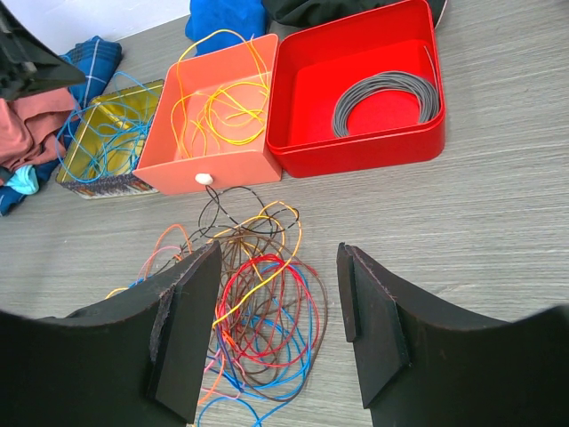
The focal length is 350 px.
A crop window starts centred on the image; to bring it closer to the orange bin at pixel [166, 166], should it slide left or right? Left.
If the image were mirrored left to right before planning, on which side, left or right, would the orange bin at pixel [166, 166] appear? Right.
